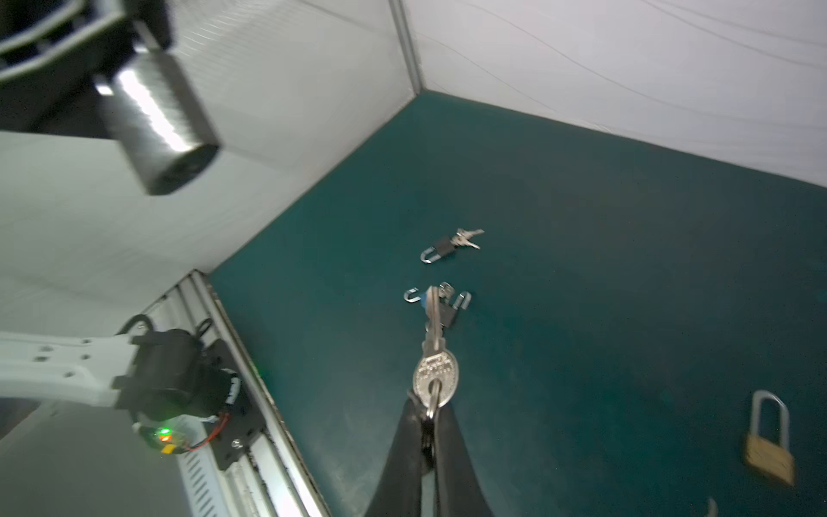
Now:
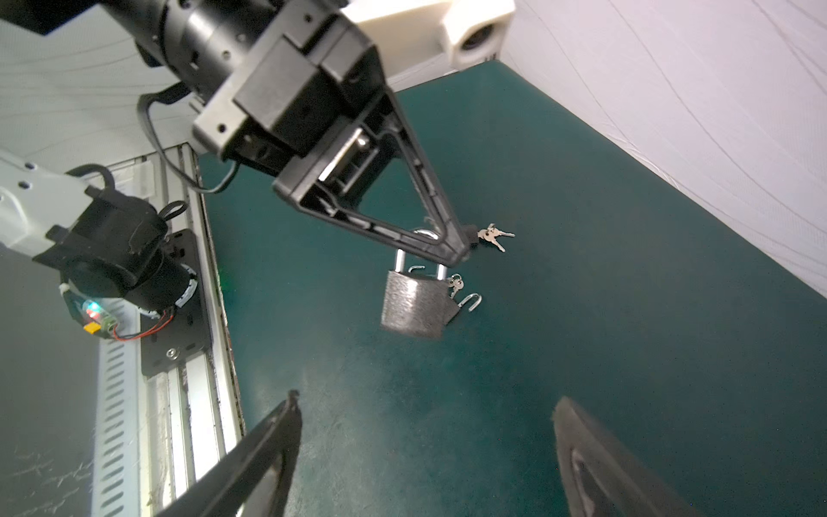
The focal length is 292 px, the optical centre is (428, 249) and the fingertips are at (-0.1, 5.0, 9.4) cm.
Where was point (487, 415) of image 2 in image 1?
[505, 388]
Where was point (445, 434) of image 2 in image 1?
[475, 417]
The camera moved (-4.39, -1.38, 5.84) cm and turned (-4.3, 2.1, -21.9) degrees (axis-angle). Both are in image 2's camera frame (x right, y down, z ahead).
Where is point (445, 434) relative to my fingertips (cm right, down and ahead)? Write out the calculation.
Same point in image 1: (475, 417)
Lens distortion: small, but non-square pixels can throw off triangulation
Estimated depth: about 30.9 cm
Right of the camera: about 1.7 cm
Down from the camera: about 18.4 cm
Offset = (right, down, depth) - fingertips = (1.7, 18.4, 30.9) - (-0.1, 5.0, 9.4) = (1.8, 13.4, 21.5) cm
Is that point where the fingertips would close? no
